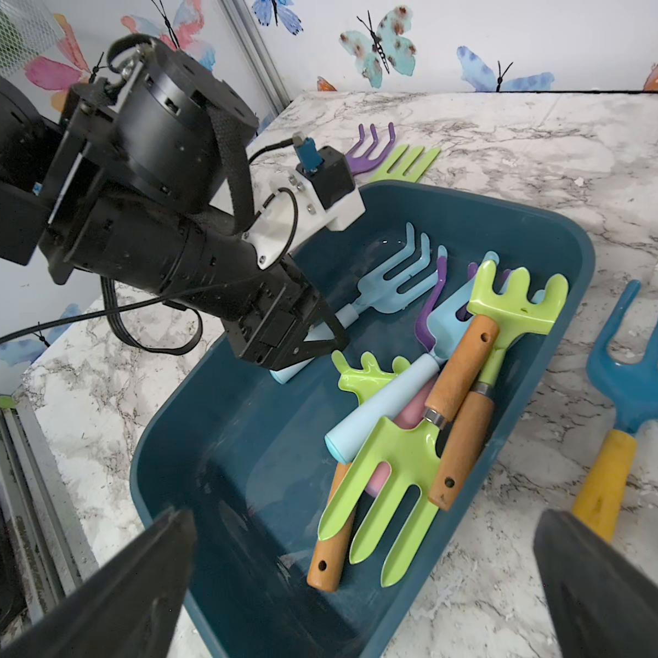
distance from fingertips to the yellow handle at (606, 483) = 20.4 cm
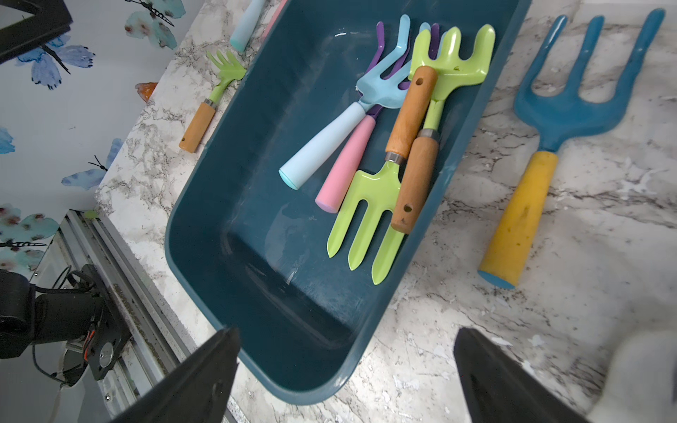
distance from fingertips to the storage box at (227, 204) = 25.9 cm
